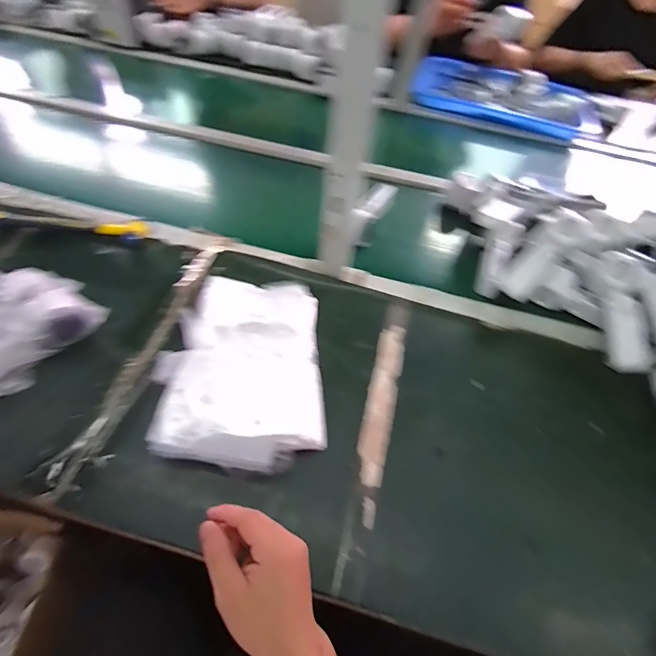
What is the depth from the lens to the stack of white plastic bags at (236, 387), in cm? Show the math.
Opposite edges: (231, 278), (231, 469)
Actual size across the line of sight: about 23.6 cm
Size in the image = 469 - 278 = 191 px
Focal length: about 390 px
Distance = focal length * actual size / size in the image = 390 * 23.6 / 191 = 48.2 cm
